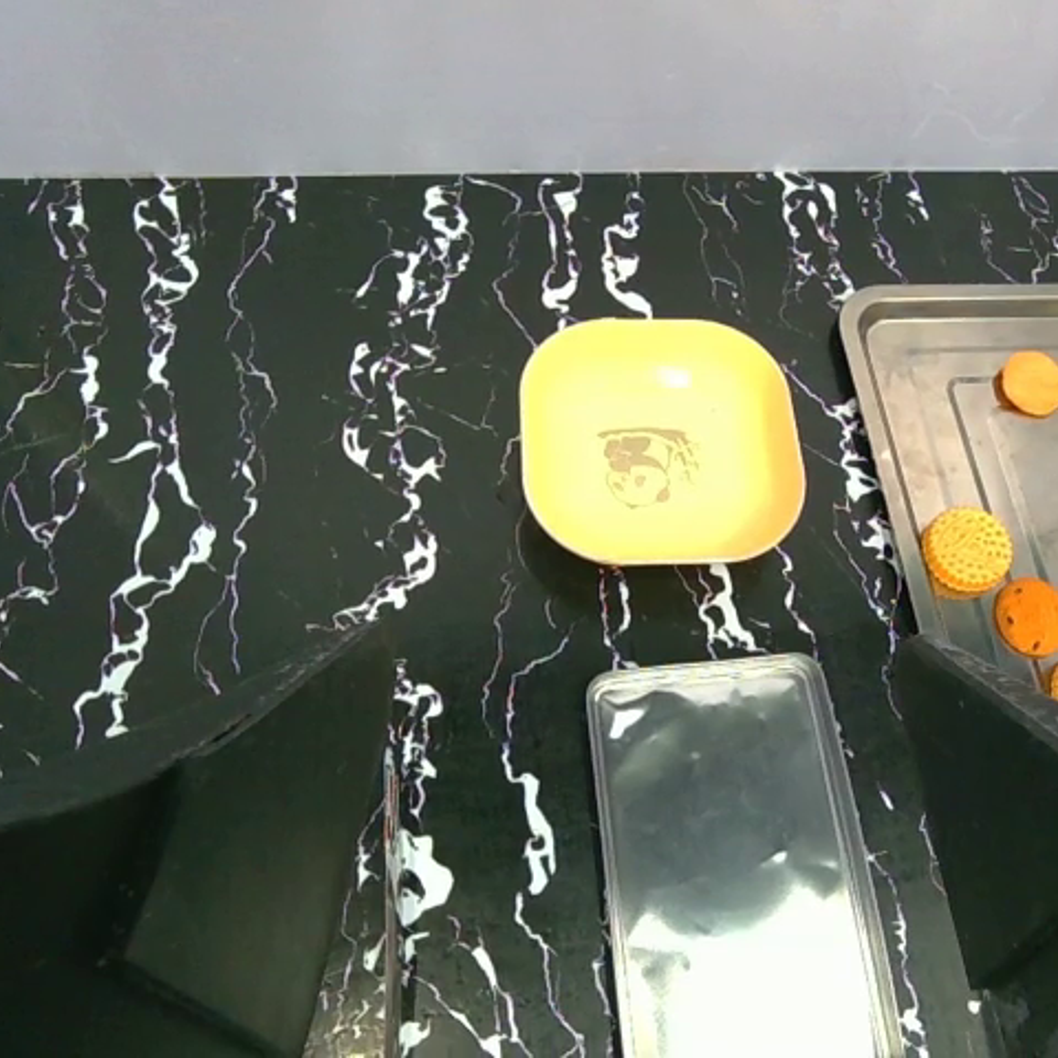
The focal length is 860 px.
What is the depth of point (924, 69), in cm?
53.0
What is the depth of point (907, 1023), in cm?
37.7
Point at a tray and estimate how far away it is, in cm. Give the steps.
Location: (741, 909)
Endpoints: (606, 878), (865, 853)
Apparent span = sqrt((865 - 606)**2 + (878 - 853)**2) = 260 px
Real span ~ 12.2 cm
Distance from the camera = focal length * real span / apparent span = 860 * 12.2 / 260 = 40.4 cm
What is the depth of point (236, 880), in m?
0.09
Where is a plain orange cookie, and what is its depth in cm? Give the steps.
Location: (1032, 375)
Endpoints: (1009, 359), (1057, 407)
Apparent span = sqrt((1057 - 1009)**2 + (407 - 359)**2) = 68 px
Real span ~ 4.2 cm
Distance from the camera = focal length * real span / apparent span = 860 * 4.2 / 68 = 53.1 cm
